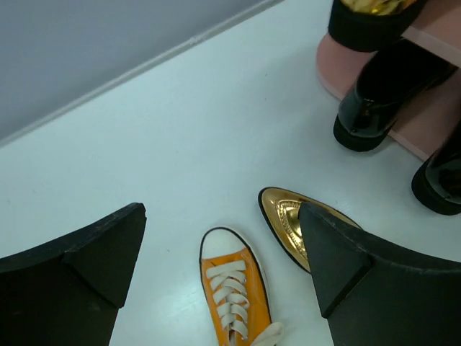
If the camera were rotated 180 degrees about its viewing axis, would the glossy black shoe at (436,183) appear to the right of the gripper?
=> no
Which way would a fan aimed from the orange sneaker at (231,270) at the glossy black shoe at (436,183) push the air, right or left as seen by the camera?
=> right
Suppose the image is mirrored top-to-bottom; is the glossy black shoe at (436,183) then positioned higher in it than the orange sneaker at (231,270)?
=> no
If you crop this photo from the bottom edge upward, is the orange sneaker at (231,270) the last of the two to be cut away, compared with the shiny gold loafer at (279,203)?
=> no
